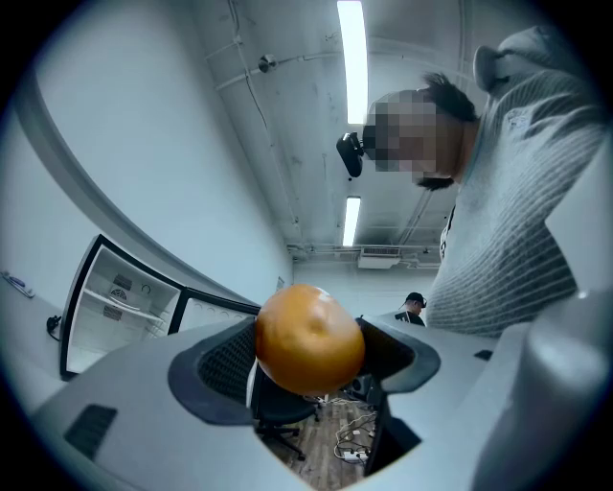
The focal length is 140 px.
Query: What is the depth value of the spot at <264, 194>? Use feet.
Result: 7.9
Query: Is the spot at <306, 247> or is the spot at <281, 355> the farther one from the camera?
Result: spot at <306, 247>
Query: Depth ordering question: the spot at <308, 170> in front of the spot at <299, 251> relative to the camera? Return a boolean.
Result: true
